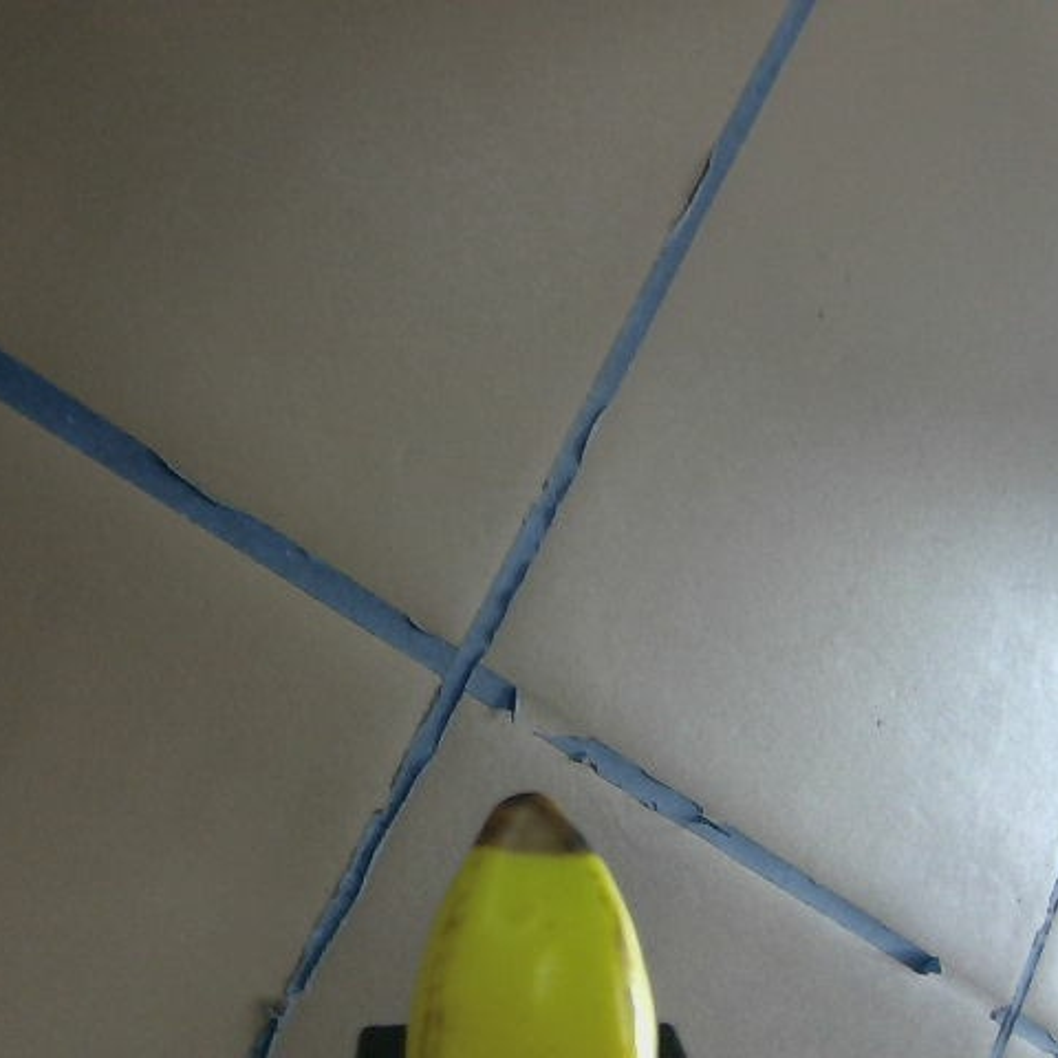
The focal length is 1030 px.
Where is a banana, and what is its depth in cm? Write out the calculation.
Pixel: (536, 968)
Edge pixels: (435, 925), (633, 925)
Size in the image = 633 - 435 = 198 px
Physical size ≈ 2.8 cm
Distance from the camera = focal length × physical size / size in the image = 1030 × 2.8 / 198 = 14.6 cm
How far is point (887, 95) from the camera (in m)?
0.395
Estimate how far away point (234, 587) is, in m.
0.273
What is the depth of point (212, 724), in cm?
27.3
